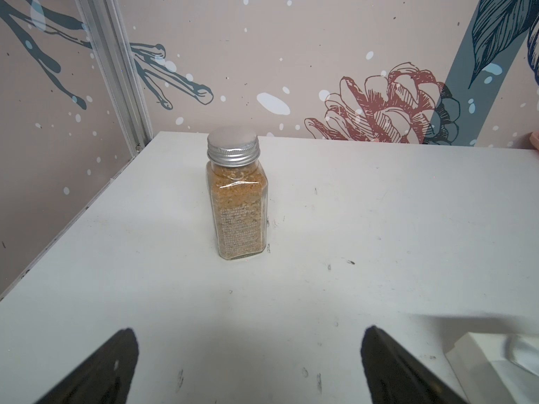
How far left or right of the fingertips is the grey bow at [526, 356] (cm)? Answer: right: 16.6
How much farther forward along the tool axis is the grey bow at [526, 356] than the fingertips (cm)? Answer: 2.5
up or down in the picture so the gripper points at the grey bow at [526, 356] Answer: down
